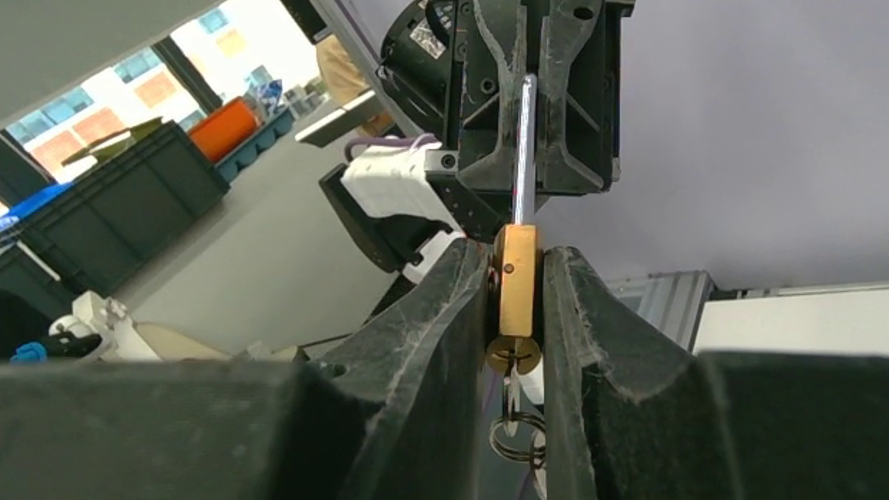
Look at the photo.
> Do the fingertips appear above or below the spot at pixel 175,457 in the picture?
Above.
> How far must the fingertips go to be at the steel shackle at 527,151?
Approximately 0.026 m.
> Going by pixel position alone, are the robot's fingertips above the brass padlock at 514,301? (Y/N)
Y.
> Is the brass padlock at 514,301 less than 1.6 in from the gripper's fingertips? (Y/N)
Y.
